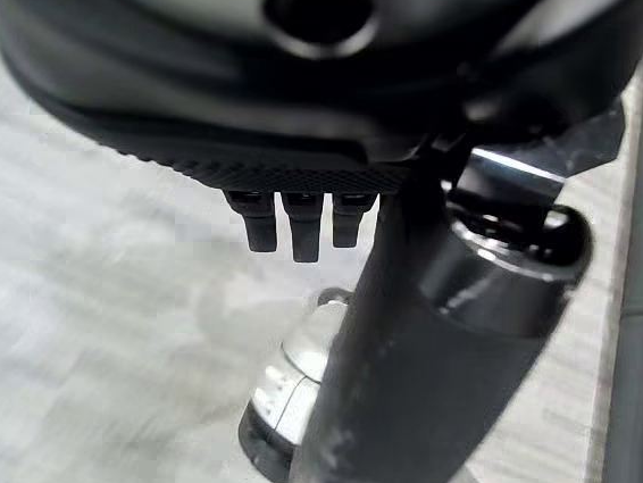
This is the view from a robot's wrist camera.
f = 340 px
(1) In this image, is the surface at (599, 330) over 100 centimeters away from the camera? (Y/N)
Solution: N
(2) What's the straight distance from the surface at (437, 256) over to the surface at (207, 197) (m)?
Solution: about 0.580 meters
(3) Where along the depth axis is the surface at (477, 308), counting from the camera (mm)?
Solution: about 64 millimeters
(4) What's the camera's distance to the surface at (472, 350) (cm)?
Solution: about 6.8 centimeters
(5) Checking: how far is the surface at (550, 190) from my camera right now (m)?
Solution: about 0.061 meters
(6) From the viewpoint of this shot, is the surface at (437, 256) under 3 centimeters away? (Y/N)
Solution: N
